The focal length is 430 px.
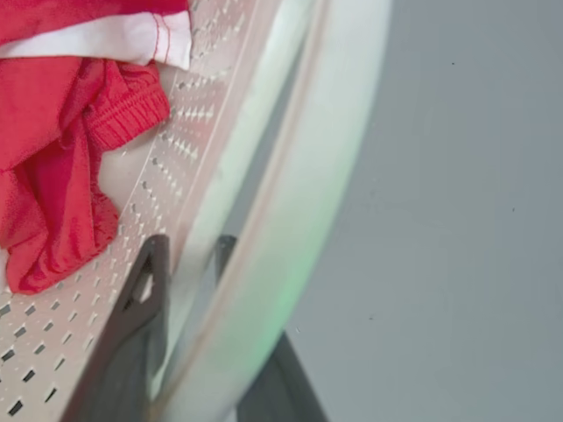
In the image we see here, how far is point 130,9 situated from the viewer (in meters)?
0.168

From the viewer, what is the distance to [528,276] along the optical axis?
1.582 ft

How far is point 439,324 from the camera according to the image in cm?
46.3

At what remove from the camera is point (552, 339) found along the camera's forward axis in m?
0.494

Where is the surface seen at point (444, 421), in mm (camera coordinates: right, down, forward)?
(162, 215, 475)

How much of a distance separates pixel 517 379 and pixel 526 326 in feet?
0.187

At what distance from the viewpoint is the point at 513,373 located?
488mm

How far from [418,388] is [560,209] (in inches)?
8.95

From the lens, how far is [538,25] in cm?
48.3

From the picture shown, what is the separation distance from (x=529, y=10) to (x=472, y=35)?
6.5cm

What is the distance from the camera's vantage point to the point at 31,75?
0.500 ft

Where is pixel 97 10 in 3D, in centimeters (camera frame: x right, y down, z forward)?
(-7.1, -7.9, 16.0)

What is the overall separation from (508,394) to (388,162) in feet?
0.894

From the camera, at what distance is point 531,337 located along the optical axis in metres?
0.488

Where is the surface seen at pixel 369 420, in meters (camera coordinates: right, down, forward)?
(0.086, 0.210, 0.455)

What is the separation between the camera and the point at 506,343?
18.99 inches

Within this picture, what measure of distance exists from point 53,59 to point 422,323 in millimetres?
412

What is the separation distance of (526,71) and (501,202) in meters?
0.132
